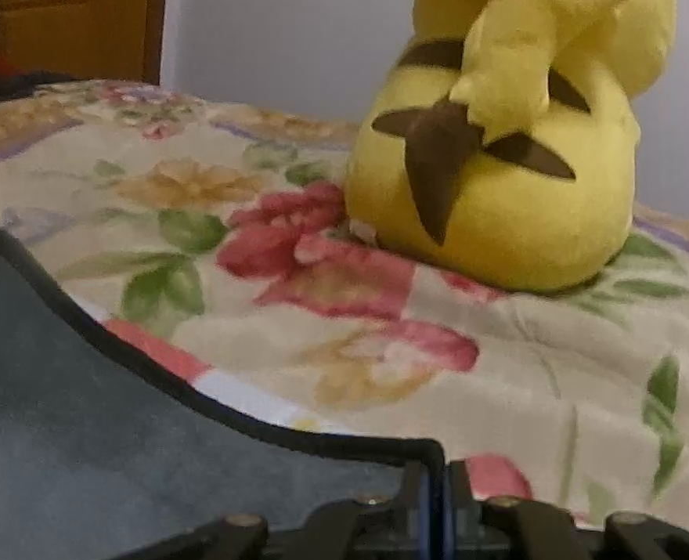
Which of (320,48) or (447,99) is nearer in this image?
(447,99)

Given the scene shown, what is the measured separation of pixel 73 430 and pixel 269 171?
444mm

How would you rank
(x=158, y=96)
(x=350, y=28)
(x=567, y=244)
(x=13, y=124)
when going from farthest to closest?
(x=350, y=28) → (x=158, y=96) → (x=13, y=124) → (x=567, y=244)

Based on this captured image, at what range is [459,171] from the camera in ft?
1.219

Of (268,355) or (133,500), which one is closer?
(133,500)

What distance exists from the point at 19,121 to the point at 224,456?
0.631 m

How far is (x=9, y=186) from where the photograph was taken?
50.3cm

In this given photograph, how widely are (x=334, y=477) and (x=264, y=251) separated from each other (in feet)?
0.887

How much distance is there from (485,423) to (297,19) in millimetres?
1469

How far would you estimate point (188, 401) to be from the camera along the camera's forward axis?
207 mm

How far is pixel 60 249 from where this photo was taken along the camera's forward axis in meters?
0.420

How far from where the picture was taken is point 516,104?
34.2 cm

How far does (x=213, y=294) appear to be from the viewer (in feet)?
1.232

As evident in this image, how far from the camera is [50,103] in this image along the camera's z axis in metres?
0.692

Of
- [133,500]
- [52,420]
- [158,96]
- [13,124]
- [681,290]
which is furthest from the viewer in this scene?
[158,96]

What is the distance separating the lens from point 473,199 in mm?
379

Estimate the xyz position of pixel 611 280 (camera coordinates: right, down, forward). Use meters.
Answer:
(0.225, -0.003, 0.455)

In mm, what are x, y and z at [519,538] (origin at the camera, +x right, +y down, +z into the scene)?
(26, 39, 79)

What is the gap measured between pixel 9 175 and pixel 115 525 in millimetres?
483

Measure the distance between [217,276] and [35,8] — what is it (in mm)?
1348

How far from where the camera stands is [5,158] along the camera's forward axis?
54.9cm

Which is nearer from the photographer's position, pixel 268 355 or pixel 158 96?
pixel 268 355

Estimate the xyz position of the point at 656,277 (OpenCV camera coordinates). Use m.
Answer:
(0.276, -0.007, 0.464)
